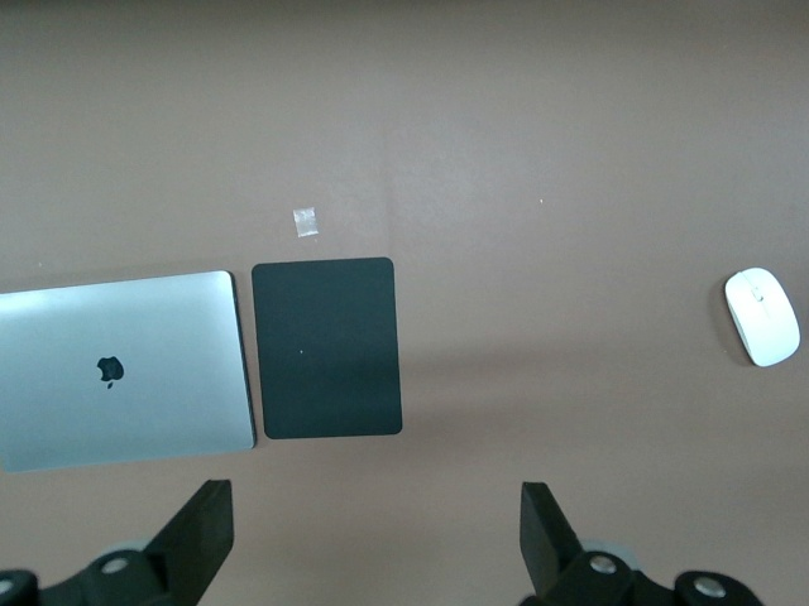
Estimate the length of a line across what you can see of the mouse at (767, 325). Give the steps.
Real span ≈ 11.1 cm
Edge pixels: (745, 270), (782, 360)
Span in the image = √((782 − 745)² + (360 − 270)²) = 97 px
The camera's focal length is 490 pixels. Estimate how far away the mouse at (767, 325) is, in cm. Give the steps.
Depth = focal length × real span ÷ span in the image = 490 × 11.1 ÷ 97 = 56.1 cm
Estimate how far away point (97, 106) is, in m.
0.54
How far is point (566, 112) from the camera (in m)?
0.54
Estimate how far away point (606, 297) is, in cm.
55.6
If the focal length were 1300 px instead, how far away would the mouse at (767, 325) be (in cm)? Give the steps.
Depth = focal length × real span ÷ span in the image = 1300 × 11.1 ÷ 97 = 148.8 cm
